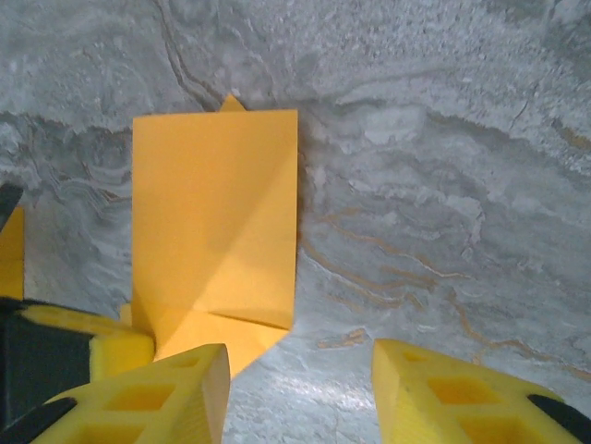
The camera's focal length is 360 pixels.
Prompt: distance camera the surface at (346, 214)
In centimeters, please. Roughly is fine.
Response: Around 15 cm.

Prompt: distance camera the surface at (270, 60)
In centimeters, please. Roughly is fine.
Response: Around 17 cm.

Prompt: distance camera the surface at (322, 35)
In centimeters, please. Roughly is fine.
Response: Around 16 cm.

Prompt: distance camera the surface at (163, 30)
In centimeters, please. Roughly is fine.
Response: Around 21 cm.

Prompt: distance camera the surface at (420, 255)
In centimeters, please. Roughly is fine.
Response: Around 14 cm.

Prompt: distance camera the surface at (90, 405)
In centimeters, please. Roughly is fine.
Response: Around 6 cm.

